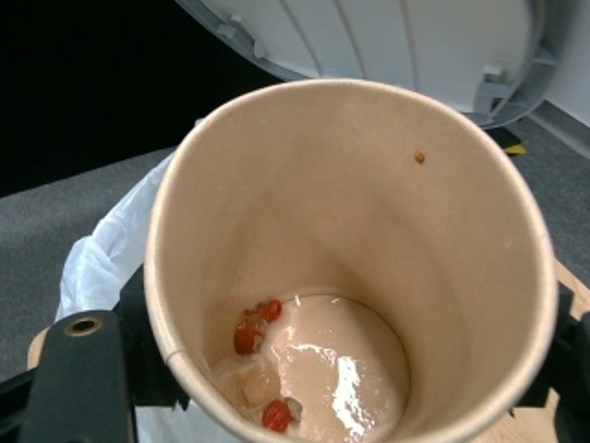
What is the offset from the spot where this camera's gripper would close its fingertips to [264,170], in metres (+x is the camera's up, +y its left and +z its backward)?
(0.021, 0.017, -0.001)

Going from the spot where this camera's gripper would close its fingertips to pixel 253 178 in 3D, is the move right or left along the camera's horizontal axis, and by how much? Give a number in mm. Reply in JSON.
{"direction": "left", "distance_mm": 20}

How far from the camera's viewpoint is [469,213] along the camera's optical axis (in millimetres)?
93

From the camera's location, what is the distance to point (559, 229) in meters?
1.261

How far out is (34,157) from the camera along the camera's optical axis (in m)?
1.161

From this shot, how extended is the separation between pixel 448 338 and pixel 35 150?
1328mm

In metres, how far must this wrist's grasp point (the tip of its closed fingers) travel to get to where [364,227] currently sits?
0.035

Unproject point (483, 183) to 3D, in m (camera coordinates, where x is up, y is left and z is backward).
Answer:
(0.008, -0.041, -0.087)

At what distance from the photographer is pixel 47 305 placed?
1.170m

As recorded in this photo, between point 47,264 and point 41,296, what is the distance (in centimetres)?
11.9

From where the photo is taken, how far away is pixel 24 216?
1425 millimetres

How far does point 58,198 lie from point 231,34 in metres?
1.484

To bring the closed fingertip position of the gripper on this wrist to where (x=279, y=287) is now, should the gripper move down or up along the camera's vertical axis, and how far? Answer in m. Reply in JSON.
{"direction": "down", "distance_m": 0.020}

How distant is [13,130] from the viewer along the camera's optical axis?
107.2 centimetres

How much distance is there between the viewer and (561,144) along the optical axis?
4.985 feet

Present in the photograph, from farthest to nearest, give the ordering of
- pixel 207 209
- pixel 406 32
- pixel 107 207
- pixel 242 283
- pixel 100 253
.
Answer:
pixel 107 207 > pixel 100 253 > pixel 406 32 > pixel 242 283 > pixel 207 209

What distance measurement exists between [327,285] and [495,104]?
0.116 m

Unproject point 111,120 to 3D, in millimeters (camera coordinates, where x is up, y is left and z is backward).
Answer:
(296, 540, -1171)

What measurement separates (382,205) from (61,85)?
1156 millimetres

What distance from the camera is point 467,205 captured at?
93mm

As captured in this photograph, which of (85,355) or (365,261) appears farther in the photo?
(365,261)

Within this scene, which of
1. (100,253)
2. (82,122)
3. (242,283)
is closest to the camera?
(242,283)

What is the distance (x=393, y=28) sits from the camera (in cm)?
19.1

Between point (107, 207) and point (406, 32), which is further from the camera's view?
point (107, 207)

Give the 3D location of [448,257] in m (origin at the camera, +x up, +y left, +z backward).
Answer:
(-0.010, -0.041, -0.106)

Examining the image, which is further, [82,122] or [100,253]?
[82,122]

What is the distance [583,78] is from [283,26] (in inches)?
63.66
